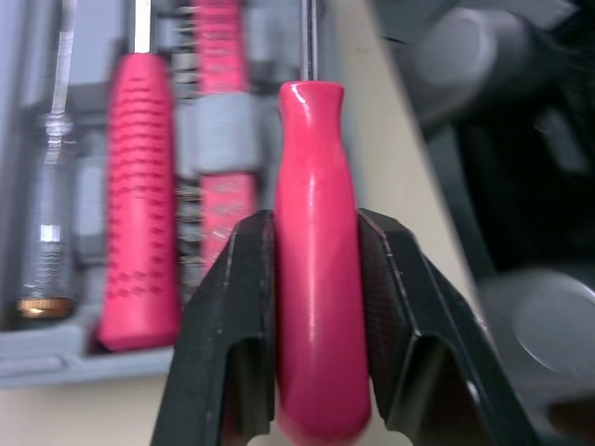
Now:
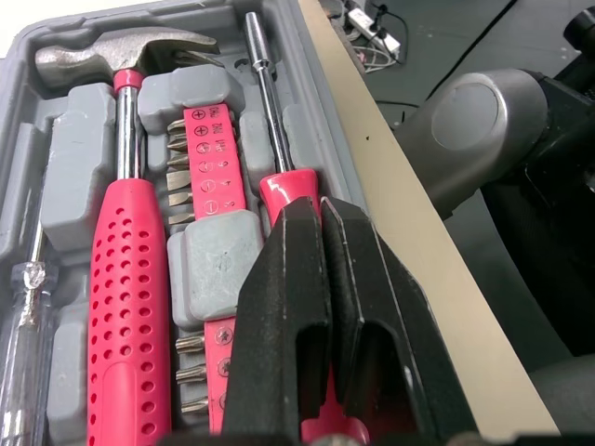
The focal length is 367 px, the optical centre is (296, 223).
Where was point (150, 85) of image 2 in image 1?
out of view
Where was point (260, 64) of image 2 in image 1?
out of view
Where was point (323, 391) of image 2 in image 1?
on the gripper
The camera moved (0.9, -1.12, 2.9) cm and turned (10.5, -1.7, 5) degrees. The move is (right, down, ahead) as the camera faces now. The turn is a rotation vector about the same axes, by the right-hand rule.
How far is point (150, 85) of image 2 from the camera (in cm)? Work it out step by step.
Match in image 1: out of view, so can't triangulate
Depth ≈ 13.9 cm
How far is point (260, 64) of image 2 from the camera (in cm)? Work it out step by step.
Match in image 1: out of view, so can't triangulate
Depth ≈ 14.3 cm
